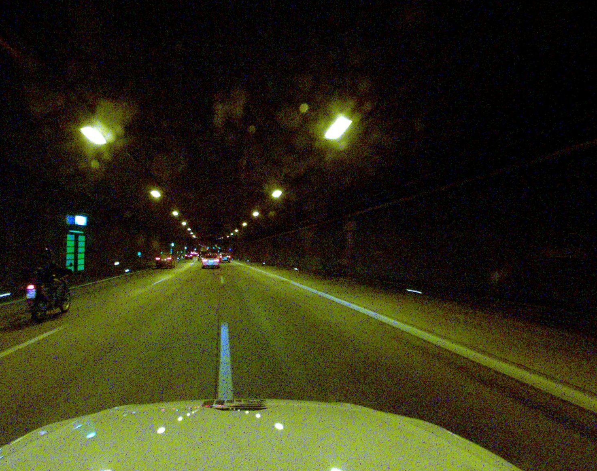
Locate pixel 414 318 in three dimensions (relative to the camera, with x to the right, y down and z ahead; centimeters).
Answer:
(245, 180, 906)

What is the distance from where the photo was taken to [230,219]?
40.3 meters

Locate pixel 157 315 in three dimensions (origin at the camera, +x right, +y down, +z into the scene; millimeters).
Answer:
(-3502, 1963, 9243)

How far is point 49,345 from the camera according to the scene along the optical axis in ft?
19.8

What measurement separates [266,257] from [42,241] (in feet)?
136

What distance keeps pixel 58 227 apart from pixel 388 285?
1641 centimetres

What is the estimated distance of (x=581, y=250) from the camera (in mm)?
9440

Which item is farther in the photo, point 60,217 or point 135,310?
point 60,217

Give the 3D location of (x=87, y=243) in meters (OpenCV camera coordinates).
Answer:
(-13.58, 0.48, 23.40)

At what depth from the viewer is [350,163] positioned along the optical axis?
15.6 meters

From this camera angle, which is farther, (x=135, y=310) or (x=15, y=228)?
(x=15, y=228)

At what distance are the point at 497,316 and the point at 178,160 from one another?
11.3m

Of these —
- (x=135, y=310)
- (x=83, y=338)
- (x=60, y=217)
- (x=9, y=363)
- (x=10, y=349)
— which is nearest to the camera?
(x=9, y=363)

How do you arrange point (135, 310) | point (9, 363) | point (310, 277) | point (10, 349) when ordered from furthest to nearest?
point (310, 277)
point (135, 310)
point (10, 349)
point (9, 363)

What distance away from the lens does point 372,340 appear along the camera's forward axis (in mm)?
6849

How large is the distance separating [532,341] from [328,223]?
2148 centimetres

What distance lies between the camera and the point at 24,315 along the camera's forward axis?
23.5 ft

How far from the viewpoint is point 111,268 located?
29.1 m

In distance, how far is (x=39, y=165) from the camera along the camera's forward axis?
14746 mm

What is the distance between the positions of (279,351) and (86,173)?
1477cm

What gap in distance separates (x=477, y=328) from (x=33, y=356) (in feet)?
25.8

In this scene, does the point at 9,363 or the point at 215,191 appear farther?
the point at 215,191

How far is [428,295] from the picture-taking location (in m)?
13.2
